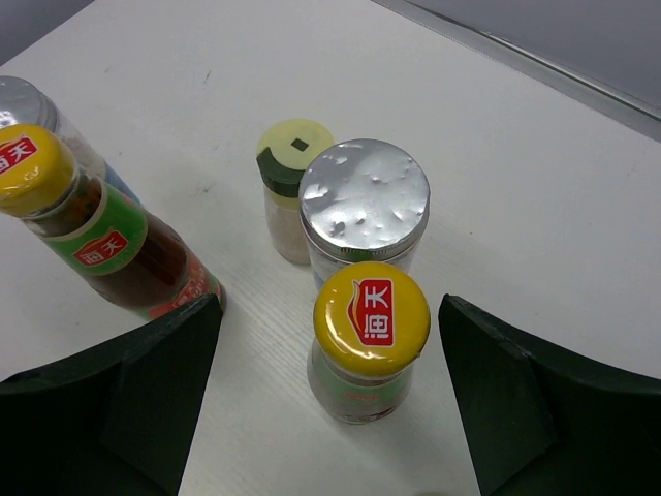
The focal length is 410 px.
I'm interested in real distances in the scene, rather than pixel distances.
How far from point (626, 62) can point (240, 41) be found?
1.227 feet

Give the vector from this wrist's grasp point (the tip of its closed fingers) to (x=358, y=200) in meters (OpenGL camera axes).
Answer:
(0.014, 0.040, -0.024)

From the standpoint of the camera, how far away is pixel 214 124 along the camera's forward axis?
38.0 cm

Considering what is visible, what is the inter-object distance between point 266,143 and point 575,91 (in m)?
0.327

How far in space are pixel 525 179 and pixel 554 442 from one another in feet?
1.036

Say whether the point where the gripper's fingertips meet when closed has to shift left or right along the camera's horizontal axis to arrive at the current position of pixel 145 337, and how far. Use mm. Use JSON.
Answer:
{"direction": "left", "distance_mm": 46}

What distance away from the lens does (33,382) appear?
2.77 inches

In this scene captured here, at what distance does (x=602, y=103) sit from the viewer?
0.382 m

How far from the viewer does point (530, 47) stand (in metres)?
0.418

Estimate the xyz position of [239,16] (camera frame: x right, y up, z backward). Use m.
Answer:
(-0.096, 0.251, -0.440)

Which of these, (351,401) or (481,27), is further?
(481,27)

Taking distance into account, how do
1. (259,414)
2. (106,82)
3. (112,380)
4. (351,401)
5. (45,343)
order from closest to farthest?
(112,380)
(351,401)
(259,414)
(45,343)
(106,82)

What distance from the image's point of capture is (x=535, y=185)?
341mm

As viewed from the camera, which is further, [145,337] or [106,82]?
[106,82]

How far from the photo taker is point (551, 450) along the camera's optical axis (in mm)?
72

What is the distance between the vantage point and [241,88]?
1.302 feet

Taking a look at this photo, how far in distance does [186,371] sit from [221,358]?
0.597 ft

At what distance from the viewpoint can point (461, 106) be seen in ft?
1.241

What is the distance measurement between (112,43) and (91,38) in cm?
2.7

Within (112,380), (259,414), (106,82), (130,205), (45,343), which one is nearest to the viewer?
(112,380)

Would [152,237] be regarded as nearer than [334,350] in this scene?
No

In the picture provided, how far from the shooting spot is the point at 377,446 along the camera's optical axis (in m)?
0.265

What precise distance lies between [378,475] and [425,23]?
442 mm

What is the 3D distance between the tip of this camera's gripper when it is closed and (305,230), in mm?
43

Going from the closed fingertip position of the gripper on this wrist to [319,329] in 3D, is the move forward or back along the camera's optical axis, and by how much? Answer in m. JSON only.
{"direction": "back", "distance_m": 0.035}

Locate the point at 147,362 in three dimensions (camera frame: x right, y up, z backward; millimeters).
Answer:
(-42, -27, -95)

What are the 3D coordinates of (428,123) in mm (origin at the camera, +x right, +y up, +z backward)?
(93, 113, -372)
